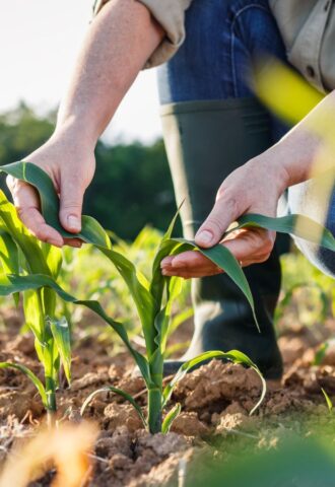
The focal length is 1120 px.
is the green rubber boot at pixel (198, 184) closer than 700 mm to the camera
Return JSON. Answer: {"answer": false}
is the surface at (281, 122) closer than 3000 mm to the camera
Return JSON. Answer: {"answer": true}
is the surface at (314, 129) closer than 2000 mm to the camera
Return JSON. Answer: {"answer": true}
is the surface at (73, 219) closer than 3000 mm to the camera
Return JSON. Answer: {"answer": true}
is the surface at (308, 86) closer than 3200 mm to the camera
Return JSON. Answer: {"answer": true}
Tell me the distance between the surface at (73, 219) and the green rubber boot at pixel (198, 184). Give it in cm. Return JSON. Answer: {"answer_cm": 43.2}
